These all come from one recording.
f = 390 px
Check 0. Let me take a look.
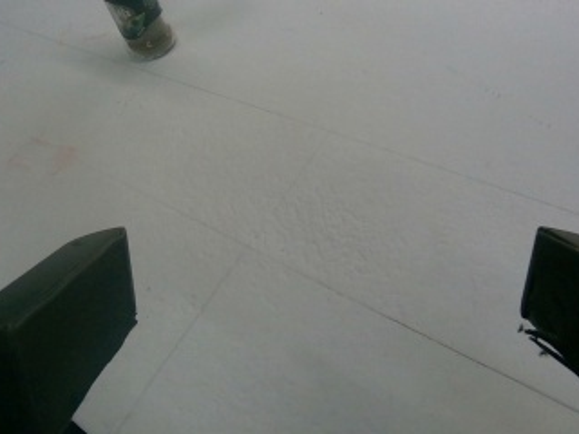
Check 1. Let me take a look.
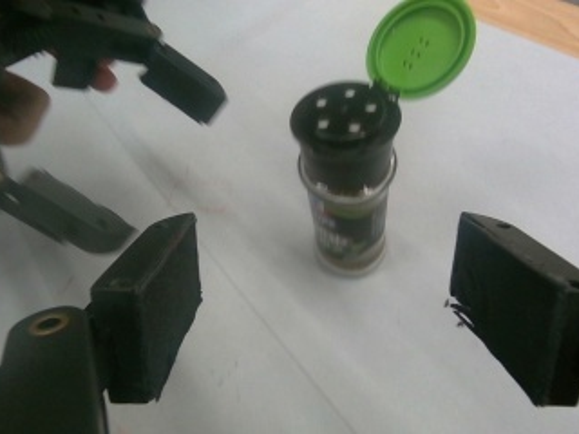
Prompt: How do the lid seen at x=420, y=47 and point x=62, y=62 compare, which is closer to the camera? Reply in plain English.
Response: The lid seen at x=420, y=47.

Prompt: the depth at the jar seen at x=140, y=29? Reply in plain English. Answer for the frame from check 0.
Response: Estimated at 30.0 cm.

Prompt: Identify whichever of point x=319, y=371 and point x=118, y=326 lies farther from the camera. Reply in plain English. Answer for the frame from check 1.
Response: Point x=319, y=371, it's more distant.

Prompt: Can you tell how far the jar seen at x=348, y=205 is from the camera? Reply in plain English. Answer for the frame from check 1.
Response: Its depth is about 16.3 cm.

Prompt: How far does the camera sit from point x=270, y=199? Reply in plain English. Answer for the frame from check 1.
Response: Roughly 26.0 cm.

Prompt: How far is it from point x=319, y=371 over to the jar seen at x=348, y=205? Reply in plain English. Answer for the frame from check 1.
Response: ~9.0 cm

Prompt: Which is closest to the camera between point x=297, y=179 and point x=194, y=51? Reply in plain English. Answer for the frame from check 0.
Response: That would be point x=297, y=179.

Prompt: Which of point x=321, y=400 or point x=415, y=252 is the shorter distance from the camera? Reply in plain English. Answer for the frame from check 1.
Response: point x=321, y=400

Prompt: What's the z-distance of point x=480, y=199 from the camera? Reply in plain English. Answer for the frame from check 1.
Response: Roughly 23.7 cm.

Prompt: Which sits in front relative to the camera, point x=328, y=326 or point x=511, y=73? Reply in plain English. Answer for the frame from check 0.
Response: Point x=328, y=326, by the look of it.

